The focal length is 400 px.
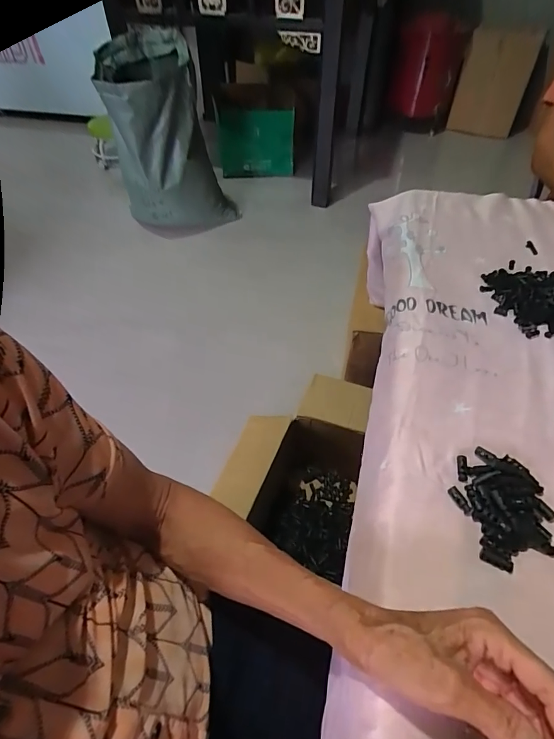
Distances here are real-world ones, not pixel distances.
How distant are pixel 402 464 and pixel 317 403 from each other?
0.539m

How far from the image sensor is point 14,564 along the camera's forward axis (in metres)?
0.244

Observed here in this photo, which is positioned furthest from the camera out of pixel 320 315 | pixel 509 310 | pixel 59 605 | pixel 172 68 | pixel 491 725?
pixel 320 315

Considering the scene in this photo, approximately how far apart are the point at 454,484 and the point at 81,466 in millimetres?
329

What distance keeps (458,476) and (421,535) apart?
7.2 cm

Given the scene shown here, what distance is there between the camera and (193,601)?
1.314ft

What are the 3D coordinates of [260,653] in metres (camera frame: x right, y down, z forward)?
(-0.016, 0.288, 0.411)

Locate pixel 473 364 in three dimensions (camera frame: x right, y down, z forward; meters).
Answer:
(0.236, -0.006, 0.485)

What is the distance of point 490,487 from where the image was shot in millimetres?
371

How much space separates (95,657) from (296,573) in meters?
0.152

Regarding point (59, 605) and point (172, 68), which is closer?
point (59, 605)

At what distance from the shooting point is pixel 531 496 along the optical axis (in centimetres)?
36.5

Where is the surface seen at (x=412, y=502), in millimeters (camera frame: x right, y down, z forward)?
(126, 124, 377)

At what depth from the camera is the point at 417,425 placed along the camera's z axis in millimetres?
421

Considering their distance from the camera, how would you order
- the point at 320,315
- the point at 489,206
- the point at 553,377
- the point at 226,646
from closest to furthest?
the point at 226,646, the point at 553,377, the point at 489,206, the point at 320,315

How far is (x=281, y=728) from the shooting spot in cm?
39.3

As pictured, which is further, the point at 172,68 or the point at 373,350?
the point at 172,68

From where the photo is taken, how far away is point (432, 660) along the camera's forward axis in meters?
0.240

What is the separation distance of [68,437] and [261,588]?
0.193 meters

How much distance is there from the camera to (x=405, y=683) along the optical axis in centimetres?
24.3

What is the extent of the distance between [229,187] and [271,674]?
195.8 centimetres

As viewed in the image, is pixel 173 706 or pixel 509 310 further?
pixel 509 310

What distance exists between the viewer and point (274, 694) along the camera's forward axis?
1.295 feet
